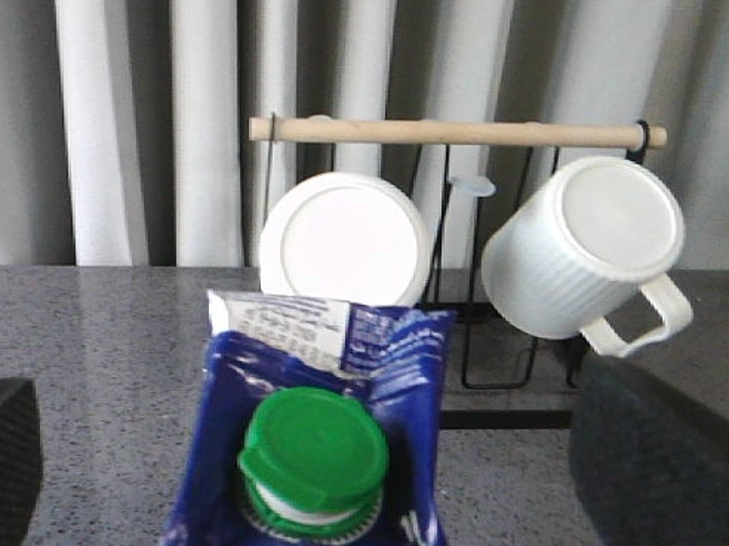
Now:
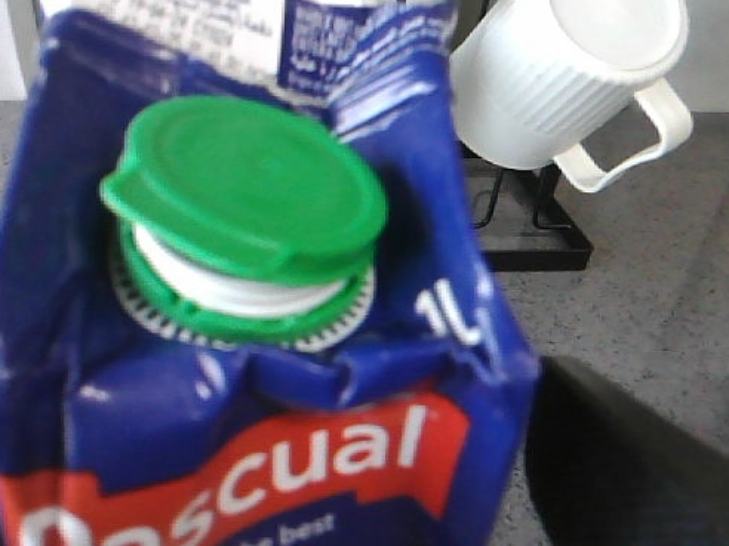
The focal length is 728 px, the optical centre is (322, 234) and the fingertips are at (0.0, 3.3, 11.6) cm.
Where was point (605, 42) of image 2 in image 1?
[612, 246]
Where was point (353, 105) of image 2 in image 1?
[384, 382]
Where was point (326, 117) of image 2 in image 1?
[368, 386]
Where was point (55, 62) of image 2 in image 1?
[218, 367]
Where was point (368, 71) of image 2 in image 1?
[395, 360]
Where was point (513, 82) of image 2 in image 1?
[538, 273]
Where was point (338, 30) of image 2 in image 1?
[382, 324]
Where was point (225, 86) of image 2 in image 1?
[308, 372]
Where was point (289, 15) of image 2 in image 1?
[351, 316]
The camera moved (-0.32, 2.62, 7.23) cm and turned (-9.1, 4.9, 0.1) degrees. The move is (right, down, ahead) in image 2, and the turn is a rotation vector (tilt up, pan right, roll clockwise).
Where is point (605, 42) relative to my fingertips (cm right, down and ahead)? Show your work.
Match in image 1: (612, 246)
Lens distortion: small
With the camera's turn undone = (612, 246) rotated by (9.1, -4.9, -0.1) degrees = (544, 131)
Shift in y = 131 − 42 = 89 px
Pixels from centre = 131 − 234 = -103 px
Depth = (focal length × move down − pixels from centre × move ahead) / shift = (728 × 2.62 − (-103) × 7.23) / 89 = (1907.36 − (-744.69)) / 89 = 2652.05 / 89 = 29.8 cm
Right of the camera = (x − centre x) × depth / focal length = (605 − 322) × 29.8 / 728 = 11.6 cm
Down from the camera = (y − centre y) × depth / focal length = (42 − 234) × 29.8 / 728 = -7.9 cm
Offset = (right, down, depth) − fingertips = (11.6, -7.9, 29.8) − (0.0, 3.3, 11.6) = (11.6, -11.2, 18.2) cm
If I closed now, would that point be between the fingertips? no
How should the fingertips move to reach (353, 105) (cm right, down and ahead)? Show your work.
Match in image 1: (384, 382)
Lens distortion: small
With the camera's turn undone = (384, 382) rotated by (9.1, -4.9, -0.1) degrees = (321, 264)
Shift in y = 264 − 105 = 159 px
Pixels from centre = 264 − 234 = 30 px
Depth = (focal length × move down − pixels from centre × move ahead) / shift = (728 × 2.62 − 30 × 7.23) / 159 = (1907.36 − 216.9) / 159 = 1690.46 / 159 = 10.6 cm
Right of the camera = (x − centre x) × depth / focal length = (353 − 322) × 10.6 / 728 = 0.5 cm
Down from the camera = (y − centre y) × depth / focal length = (105 − 234) × 10.6 / 728 = -1.9 cm
Offset = (right, down, depth) − fingertips = (0.5, -1.9, 10.6) − (0.0, 3.3, 11.6) = (0.5, -5.2, -1.0) cm
If I closed now, would that point be between the fingertips? no
